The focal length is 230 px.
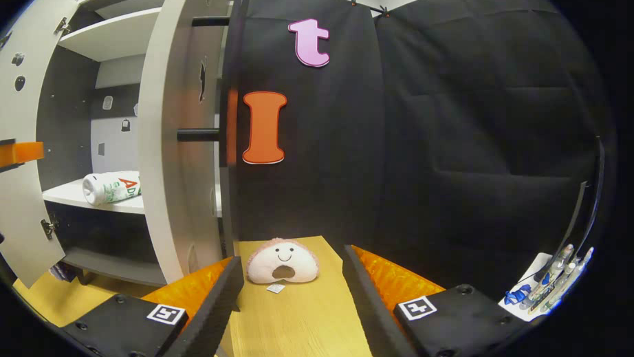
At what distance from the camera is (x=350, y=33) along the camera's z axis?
901 millimetres

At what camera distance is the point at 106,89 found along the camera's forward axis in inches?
16.62

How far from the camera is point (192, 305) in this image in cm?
7.6

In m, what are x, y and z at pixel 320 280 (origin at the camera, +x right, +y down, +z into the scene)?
(0.024, 0.390, 0.667)

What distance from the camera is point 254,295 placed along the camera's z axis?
559 mm

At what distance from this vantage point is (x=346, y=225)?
1.084m

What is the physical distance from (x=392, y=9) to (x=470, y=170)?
1072 mm

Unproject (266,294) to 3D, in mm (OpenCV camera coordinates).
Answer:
(-138, 405, 571)

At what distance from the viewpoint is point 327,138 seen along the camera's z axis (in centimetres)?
96.6

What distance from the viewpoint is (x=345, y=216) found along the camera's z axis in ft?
3.513

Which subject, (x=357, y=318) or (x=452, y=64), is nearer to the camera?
(x=357, y=318)

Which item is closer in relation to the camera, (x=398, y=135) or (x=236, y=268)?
(x=236, y=268)

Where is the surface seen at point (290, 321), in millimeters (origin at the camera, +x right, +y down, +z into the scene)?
(-51, 429, 461)

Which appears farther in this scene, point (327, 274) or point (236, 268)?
point (327, 274)

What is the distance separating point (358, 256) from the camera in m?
0.136

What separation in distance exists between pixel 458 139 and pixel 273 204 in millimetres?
856

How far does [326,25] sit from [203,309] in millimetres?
1232

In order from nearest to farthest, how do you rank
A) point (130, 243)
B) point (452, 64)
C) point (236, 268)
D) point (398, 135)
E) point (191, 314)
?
point (191, 314), point (236, 268), point (130, 243), point (452, 64), point (398, 135)

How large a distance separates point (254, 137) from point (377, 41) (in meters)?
0.895

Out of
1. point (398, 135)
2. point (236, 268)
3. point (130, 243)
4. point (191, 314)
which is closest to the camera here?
point (191, 314)

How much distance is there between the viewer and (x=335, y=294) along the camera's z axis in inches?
23.27

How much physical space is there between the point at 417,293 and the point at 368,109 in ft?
3.389

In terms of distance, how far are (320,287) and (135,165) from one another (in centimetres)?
75.7
